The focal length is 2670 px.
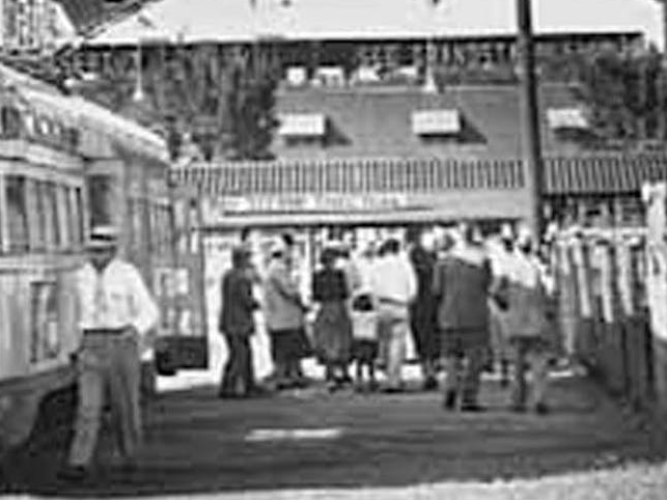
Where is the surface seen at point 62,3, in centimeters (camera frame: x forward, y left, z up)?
(4370, 444, 404)

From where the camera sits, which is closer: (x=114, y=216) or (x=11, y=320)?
(x=11, y=320)

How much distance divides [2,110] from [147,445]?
16.8 feet

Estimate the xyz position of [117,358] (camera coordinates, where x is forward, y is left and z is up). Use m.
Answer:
(19.40, 1.56, -0.79)

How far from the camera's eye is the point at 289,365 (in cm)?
3066

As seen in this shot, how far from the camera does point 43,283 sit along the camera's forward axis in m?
18.8

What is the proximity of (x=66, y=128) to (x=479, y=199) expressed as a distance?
5943cm

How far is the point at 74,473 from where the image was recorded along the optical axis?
1880 cm

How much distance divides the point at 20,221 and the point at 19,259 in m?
0.29

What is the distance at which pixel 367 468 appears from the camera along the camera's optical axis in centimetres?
1913

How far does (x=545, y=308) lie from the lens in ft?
81.2

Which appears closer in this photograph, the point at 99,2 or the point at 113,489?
the point at 113,489

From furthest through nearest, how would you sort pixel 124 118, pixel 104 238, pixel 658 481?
1. pixel 124 118
2. pixel 104 238
3. pixel 658 481

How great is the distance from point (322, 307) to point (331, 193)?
47.1 m

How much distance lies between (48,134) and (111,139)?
13.4 feet

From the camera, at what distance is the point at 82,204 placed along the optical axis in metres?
21.1

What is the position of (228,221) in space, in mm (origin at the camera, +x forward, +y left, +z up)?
(71660, 2808, 764)

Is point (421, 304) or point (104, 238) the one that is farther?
point (421, 304)

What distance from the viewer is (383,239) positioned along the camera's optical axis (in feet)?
113

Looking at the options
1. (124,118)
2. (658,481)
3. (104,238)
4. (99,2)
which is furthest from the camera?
(99,2)

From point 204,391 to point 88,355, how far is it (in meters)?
11.0

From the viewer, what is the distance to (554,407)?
25326mm

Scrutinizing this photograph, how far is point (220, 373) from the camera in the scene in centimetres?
3331
